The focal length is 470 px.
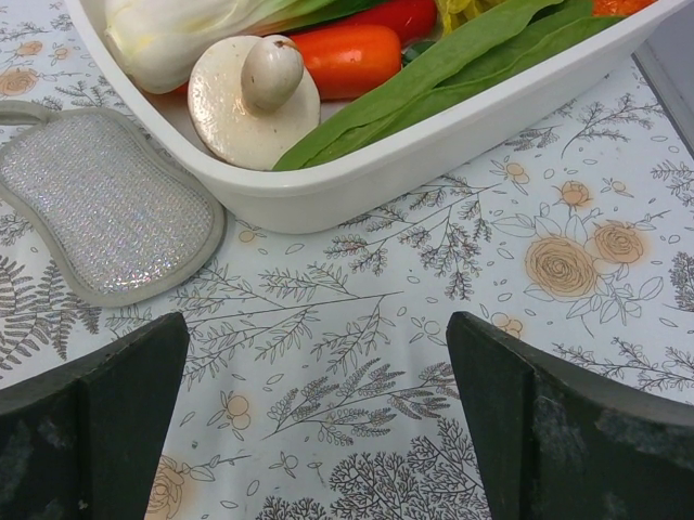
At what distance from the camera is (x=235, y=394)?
225 mm

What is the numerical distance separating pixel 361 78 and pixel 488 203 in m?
0.112

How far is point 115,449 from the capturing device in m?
0.095

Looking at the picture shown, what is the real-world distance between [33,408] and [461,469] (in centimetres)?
19.0

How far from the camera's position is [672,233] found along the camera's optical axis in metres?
0.286

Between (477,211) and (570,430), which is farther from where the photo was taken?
(477,211)

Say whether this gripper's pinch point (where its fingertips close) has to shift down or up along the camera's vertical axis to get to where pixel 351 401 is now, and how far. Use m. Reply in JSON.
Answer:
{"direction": "down", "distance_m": 0.049}

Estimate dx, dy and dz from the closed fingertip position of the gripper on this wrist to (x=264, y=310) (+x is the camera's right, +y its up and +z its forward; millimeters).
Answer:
(-35, -7, 100)

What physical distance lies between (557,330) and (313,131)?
0.550ft

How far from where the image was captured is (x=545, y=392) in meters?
0.088

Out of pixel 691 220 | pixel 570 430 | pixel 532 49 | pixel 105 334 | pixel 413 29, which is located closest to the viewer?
pixel 570 430

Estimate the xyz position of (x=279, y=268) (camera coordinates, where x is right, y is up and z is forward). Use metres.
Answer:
(-0.038, -0.005, 0.262)

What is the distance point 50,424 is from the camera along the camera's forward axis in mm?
72

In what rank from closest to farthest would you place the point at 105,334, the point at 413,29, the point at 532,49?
the point at 105,334 → the point at 532,49 → the point at 413,29

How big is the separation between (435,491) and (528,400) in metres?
0.136

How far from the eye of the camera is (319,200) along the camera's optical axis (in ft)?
0.718

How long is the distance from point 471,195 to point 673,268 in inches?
4.67

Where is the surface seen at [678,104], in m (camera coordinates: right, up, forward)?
(0.237, 0.112, 0.349)

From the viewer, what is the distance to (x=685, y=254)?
0.914 feet

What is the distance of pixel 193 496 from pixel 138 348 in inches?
5.03

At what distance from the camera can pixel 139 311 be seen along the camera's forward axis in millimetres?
244

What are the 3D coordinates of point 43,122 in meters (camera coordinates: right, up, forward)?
(-0.193, 0.087, 0.285)

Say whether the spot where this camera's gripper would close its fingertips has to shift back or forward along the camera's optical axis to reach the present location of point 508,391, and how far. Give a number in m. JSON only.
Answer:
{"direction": "back", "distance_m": 0.043}

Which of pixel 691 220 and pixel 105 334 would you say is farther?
pixel 691 220

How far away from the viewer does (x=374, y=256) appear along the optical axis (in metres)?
0.269

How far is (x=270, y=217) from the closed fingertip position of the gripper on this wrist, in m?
0.098

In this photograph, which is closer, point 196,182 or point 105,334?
point 105,334
